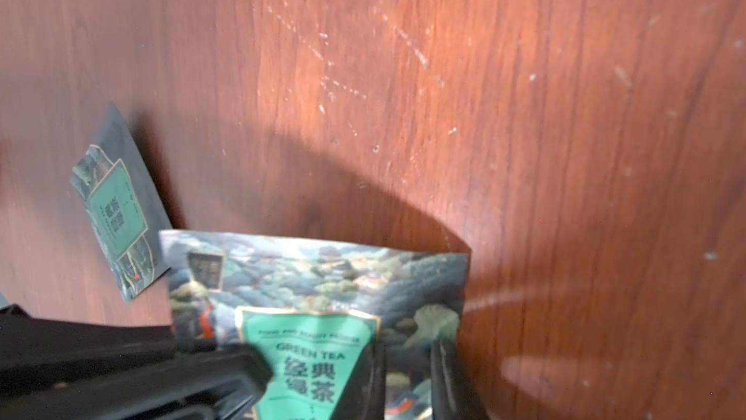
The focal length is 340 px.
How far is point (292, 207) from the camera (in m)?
0.120
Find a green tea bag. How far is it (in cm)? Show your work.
Location: (112, 184)
Opposite edges: (93, 141), (155, 278)
Size in pixels = sqrt((155 - 93)^2 + (278 - 141)^2) = 150 px
True size: about 8.0 cm
Depth = focal length * true size / size in pixels = 340 * 8.0 / 150 = 18.1 cm
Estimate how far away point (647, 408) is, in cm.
7.3
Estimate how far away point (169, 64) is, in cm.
14.6
